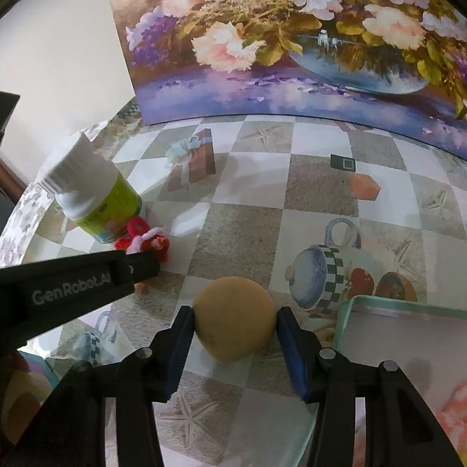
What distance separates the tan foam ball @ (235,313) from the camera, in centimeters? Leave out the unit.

11.3

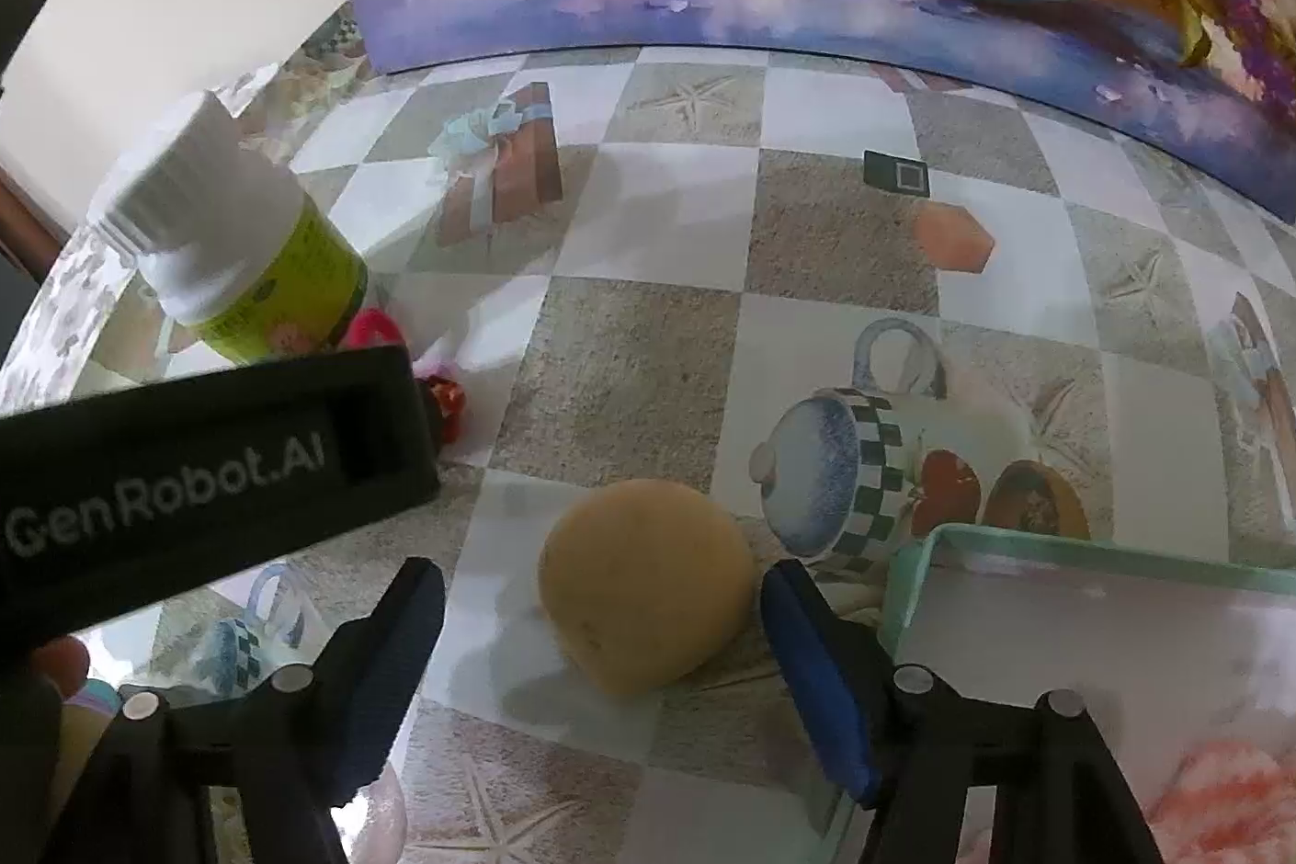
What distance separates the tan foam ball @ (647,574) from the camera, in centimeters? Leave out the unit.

11.9

